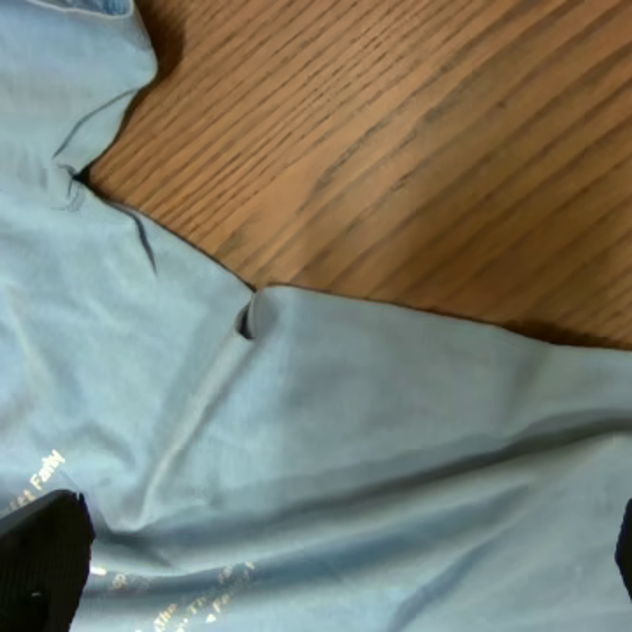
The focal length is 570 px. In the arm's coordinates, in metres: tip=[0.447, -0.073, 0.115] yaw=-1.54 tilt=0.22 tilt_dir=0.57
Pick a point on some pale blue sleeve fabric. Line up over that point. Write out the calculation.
Pale blue sleeve fabric: at (357, 466)
Going straight down, the gripper lands at: (393, 328)
Gap right in the picture: about -0.014 m
Gap up in the picture: about -0.058 m
Picture right, in the arm's axes = (cos(yaw), sin(yaw)) = (cos(-1.54), sin(-1.54)) = (0.031, -1.000)
Picture up, in the arm's axes = (-sin(yaw), cos(yaw)) = (1.000, 0.031)
Move = gap right * picture right + gap up * picture up = -0.014 * (0.031, -1.000) + (-0.058) * (1.000, 0.031) = (-0.058, 0.012) m
Goal = tip + move = (0.447, -0.073) + (-0.058, 0.012) = (0.389, -0.061) m
Distance to move = sqrt((-0.058)^2 + 0.012^2) = 0.059 m
Lined up to begin with (within 0.02 m)? 0.059 >= 0.02, so no
